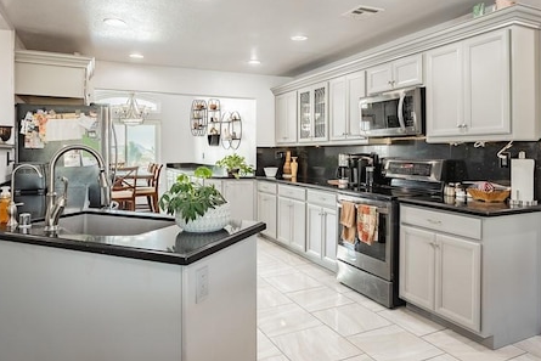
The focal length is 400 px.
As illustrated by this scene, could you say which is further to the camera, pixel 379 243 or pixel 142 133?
pixel 142 133

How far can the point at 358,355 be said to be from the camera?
2595 mm

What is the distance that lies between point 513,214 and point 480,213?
0.95 feet

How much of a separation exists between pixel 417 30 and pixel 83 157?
3409mm

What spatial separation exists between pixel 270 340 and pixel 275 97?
3.96 m

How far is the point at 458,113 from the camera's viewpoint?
3052 millimetres

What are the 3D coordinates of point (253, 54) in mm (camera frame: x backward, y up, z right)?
(-4701, 1530, -201)

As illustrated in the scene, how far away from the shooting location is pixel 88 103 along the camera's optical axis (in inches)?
171

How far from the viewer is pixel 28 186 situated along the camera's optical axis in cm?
371

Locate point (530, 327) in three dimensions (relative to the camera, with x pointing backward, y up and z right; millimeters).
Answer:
(-2802, -1022, 1820)

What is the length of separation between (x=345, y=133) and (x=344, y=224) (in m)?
1.20

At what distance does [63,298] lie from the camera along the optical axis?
172cm

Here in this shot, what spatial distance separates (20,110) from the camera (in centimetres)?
362

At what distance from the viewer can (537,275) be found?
2.82 m

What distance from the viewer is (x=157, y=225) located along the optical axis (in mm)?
2262

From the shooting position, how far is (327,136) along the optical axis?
15.7 feet

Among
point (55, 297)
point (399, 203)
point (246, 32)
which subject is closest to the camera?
point (55, 297)

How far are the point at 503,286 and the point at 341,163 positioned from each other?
225 cm

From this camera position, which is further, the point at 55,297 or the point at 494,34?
the point at 494,34

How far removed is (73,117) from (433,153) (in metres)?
3.41

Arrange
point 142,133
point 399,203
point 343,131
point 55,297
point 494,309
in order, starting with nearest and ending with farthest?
point 55,297
point 494,309
point 399,203
point 343,131
point 142,133

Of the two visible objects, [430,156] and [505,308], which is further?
[430,156]

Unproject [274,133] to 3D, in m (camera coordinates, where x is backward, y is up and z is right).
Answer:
(-6.05, 0.74, 0.06)
